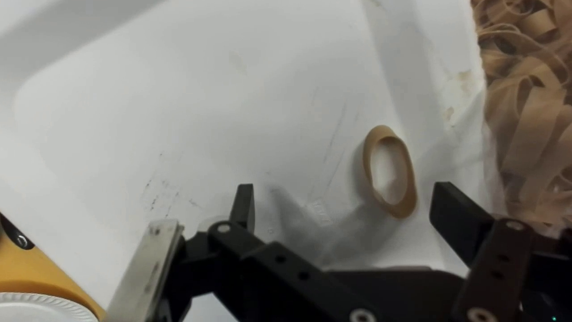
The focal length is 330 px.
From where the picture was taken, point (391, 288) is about 3.4 in away.
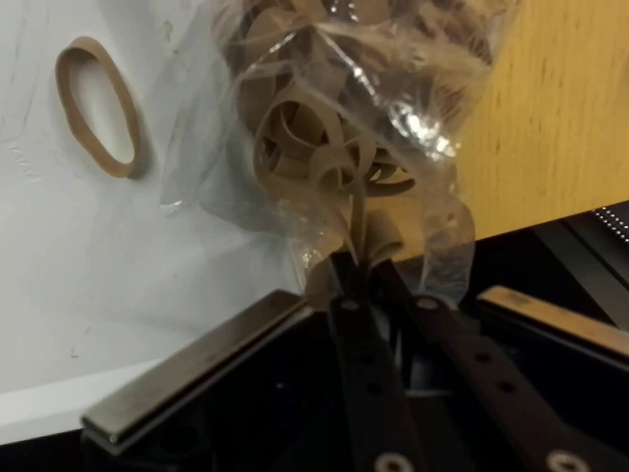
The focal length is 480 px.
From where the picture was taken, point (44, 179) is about 8.0 in away.
